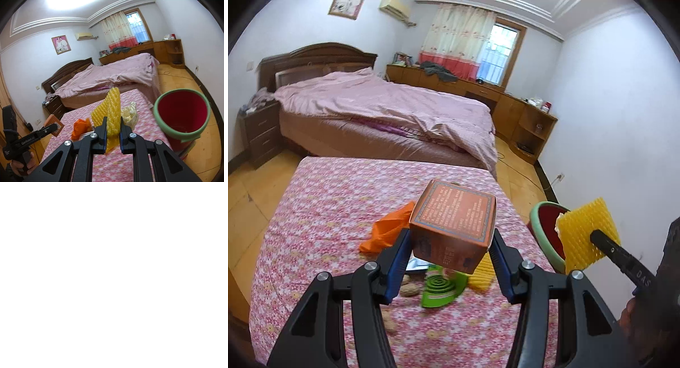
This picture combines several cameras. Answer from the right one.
measured depth of the box at pixel 454,226 - 9.7 cm.
required jaw opening for the box at pixel 454,226 - 4.8 cm.
real distance the bag at pixel 387,229 to the tabletop at pixel 321,210 - 15.6 cm.
the bed at pixel 386,110 depth - 89.1 cm.
